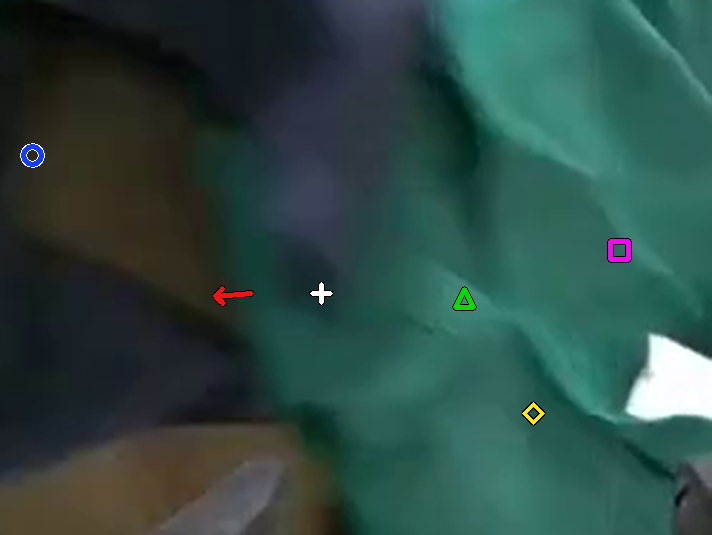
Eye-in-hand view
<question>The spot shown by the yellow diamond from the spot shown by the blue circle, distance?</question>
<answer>134 mm</answer>
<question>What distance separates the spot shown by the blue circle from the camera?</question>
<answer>216 mm</answer>
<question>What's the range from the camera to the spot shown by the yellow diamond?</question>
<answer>231 mm</answer>
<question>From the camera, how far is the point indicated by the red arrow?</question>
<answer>230 mm</answer>
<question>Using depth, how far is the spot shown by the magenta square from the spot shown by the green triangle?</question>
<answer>48 mm</answer>
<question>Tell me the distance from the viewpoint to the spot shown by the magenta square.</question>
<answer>243 mm</answer>
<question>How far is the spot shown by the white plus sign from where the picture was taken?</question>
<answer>211 mm</answer>
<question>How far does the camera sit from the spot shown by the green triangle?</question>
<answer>225 mm</answer>
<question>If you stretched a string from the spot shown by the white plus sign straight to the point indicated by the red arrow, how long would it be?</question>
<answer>33 mm</answer>
